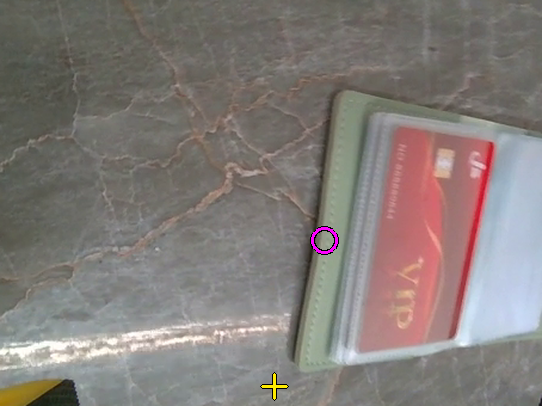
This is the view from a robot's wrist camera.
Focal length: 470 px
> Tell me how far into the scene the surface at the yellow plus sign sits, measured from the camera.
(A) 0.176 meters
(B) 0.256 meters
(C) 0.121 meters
(A)
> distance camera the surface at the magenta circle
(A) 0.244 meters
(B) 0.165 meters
(B)
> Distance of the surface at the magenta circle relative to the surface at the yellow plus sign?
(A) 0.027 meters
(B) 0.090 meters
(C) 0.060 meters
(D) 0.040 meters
(C)
